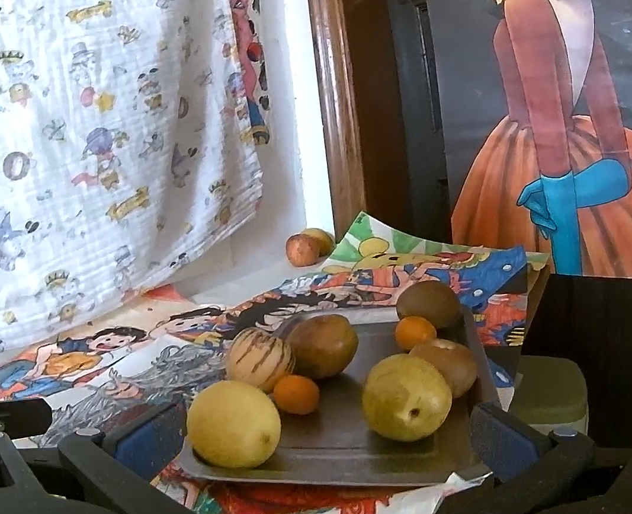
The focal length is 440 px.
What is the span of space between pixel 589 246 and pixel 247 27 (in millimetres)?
813

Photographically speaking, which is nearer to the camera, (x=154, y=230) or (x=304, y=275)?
(x=154, y=230)

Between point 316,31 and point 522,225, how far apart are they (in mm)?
590

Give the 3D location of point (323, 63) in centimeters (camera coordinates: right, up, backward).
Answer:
(1.3, 38.4, -82.0)

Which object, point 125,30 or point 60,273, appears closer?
point 60,273

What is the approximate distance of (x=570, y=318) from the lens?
861mm

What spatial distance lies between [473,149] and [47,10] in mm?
843

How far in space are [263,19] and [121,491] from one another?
35.54 inches

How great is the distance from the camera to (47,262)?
467mm

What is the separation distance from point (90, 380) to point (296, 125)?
65.9cm

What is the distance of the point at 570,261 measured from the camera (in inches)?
32.98

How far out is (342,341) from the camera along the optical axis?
35.0 cm

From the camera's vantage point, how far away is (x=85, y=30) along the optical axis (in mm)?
485

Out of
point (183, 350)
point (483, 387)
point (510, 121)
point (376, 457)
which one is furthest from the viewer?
point (510, 121)

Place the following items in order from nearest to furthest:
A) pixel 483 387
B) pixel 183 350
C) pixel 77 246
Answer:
pixel 483 387 → pixel 183 350 → pixel 77 246

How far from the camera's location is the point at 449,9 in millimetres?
856

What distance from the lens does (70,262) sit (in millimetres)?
493

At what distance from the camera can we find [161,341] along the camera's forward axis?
0.468m

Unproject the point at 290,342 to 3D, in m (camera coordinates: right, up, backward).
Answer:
(-0.021, -0.070, -0.360)

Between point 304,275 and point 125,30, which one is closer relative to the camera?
point 125,30

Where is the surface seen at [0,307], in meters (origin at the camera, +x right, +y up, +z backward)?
(-0.362, -0.049, -0.414)

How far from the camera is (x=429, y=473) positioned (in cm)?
20.9

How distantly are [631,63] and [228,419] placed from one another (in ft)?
3.114
